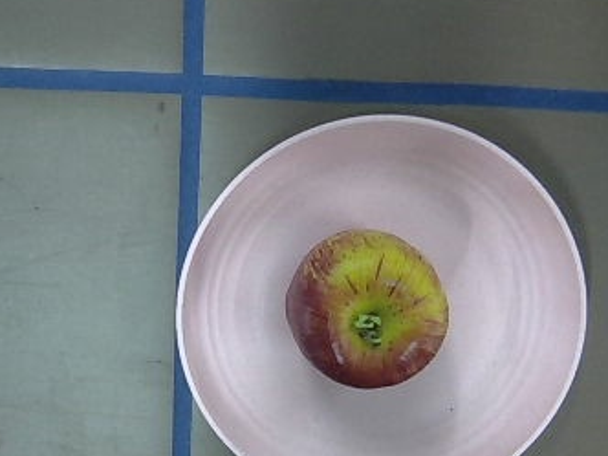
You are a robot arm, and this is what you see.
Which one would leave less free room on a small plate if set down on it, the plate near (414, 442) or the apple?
the plate

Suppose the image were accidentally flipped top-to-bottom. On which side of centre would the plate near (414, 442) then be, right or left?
right

